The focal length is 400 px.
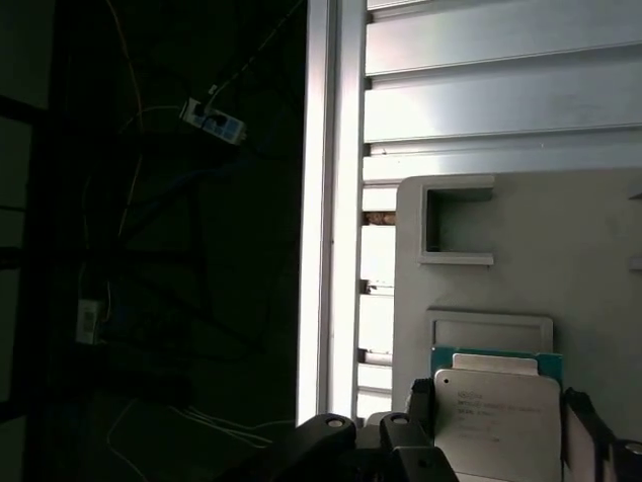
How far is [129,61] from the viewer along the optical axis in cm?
127.8

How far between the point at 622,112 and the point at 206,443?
122.8cm

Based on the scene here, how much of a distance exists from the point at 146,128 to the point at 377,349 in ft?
4.124

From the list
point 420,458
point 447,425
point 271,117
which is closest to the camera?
point 420,458

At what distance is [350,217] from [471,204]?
55mm

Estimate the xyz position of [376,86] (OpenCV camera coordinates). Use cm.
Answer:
(2.5, -7.1, 18.6)

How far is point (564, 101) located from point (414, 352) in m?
0.119

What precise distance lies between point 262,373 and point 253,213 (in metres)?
0.427

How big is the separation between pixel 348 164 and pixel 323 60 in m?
0.050

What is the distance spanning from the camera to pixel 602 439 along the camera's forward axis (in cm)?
10.8

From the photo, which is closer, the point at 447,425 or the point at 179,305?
the point at 447,425

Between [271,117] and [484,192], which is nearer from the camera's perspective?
[484,192]

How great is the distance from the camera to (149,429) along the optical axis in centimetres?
119.7

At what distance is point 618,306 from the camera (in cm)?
14.4

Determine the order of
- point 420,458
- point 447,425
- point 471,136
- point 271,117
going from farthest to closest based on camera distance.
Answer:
1. point 271,117
2. point 471,136
3. point 447,425
4. point 420,458

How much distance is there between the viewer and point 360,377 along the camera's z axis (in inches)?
7.82

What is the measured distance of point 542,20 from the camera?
0.165 metres

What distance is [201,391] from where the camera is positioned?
112.9 cm

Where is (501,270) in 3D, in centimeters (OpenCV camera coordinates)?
(7.1, 1.2, 15.8)

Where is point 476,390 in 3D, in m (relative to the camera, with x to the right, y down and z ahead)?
(0.053, 0.051, 0.135)

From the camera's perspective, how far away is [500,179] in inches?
6.33

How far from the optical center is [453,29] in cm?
17.6

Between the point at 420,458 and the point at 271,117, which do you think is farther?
the point at 271,117
